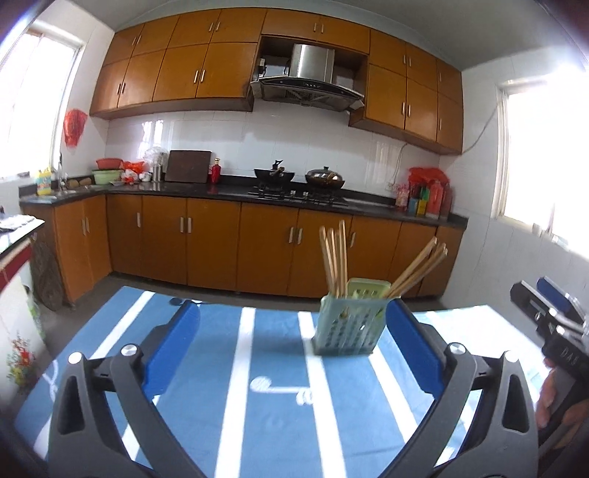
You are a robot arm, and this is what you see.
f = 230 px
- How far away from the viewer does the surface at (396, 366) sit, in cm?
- 37.2 cm.
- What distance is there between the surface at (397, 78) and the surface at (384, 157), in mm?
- 821 mm.
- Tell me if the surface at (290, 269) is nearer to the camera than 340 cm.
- Yes.
